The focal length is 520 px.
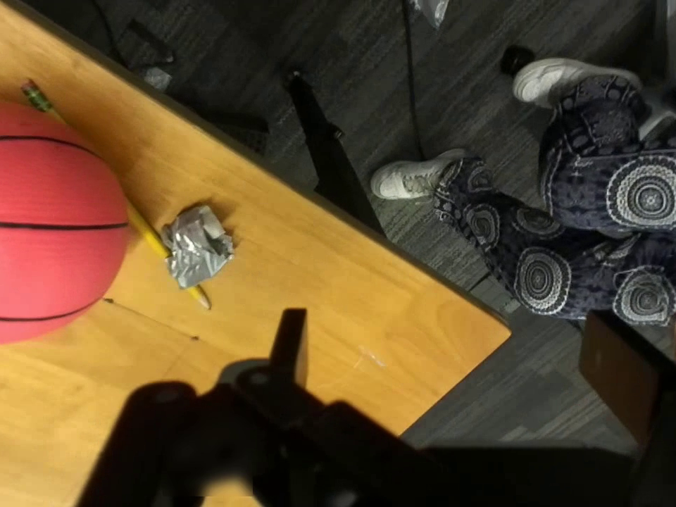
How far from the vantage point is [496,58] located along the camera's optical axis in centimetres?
121.0

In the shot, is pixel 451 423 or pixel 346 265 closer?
pixel 346 265

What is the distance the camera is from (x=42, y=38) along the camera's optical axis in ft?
0.909

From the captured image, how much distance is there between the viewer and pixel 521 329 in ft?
5.637

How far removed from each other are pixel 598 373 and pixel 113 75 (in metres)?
0.281

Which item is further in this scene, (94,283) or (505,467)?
(94,283)

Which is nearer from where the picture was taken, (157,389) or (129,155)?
(157,389)

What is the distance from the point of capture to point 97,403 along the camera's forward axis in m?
0.420

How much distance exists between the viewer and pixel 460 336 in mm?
441

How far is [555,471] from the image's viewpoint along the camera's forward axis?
89 mm

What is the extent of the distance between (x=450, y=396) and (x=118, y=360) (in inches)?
63.14

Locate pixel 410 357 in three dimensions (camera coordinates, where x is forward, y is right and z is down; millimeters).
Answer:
(444, 63, 90)

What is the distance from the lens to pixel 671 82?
3.738 ft

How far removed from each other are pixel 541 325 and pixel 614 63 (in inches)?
33.34

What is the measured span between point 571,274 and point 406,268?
0.499m

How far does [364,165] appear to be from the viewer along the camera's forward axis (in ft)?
4.346

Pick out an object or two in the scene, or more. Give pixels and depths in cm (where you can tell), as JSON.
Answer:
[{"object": "ball", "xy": [1, 225], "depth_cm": 22.9}, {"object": "pencil", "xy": [144, 228], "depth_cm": 33.9}, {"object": "seated person", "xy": [642, 204]}]

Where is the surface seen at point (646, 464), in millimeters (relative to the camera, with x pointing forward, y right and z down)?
(81, 49, 33)
